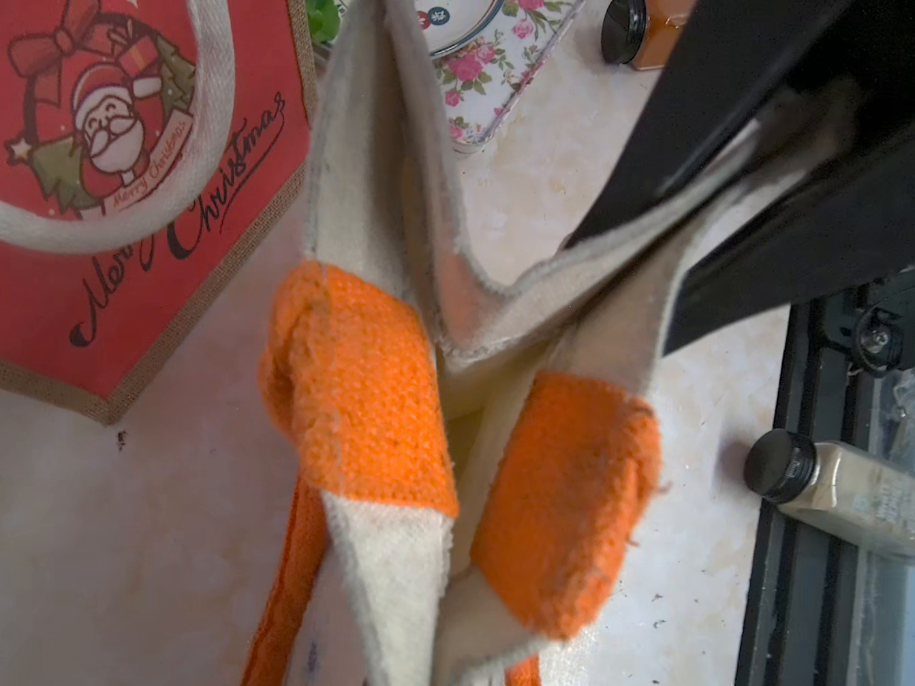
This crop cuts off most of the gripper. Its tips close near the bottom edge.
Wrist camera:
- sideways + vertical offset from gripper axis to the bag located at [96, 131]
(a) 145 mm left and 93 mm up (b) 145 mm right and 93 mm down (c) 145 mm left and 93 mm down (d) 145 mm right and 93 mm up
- a
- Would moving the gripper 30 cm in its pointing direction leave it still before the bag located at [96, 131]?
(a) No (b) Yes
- a
